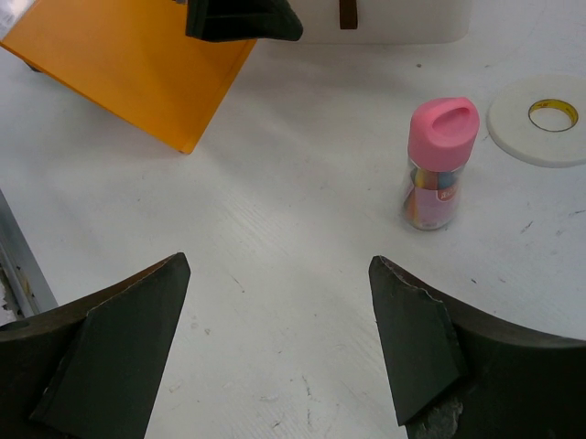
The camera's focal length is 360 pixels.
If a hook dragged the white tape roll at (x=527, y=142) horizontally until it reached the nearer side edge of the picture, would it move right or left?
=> right
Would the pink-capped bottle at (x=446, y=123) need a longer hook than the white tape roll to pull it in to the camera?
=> no
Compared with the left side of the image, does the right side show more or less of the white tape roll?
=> more
